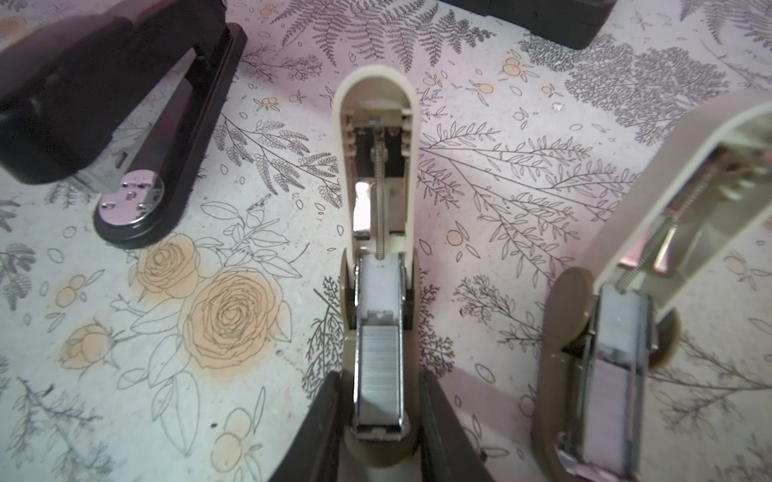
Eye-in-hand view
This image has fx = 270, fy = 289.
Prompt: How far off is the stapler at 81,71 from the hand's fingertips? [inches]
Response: 6.0 inches

